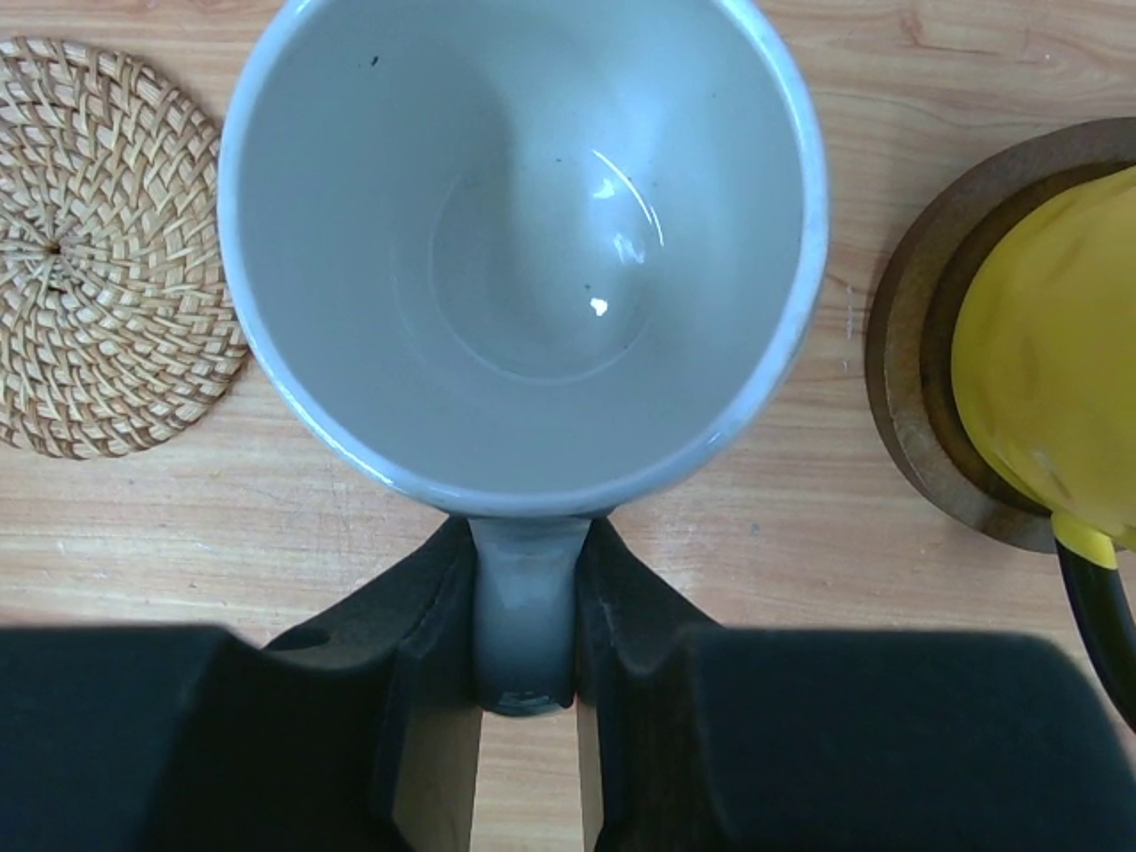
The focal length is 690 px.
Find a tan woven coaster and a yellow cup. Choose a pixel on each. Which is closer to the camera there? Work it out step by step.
Tan woven coaster: at (119, 332), depth ≈ 18.1 cm
Yellow cup: at (1042, 354), depth ≈ 13.3 cm
Comparison: 13.3 < 18.1
Answer: yellow cup
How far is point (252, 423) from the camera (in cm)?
18.9
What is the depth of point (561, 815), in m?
0.208
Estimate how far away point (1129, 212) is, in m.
0.124
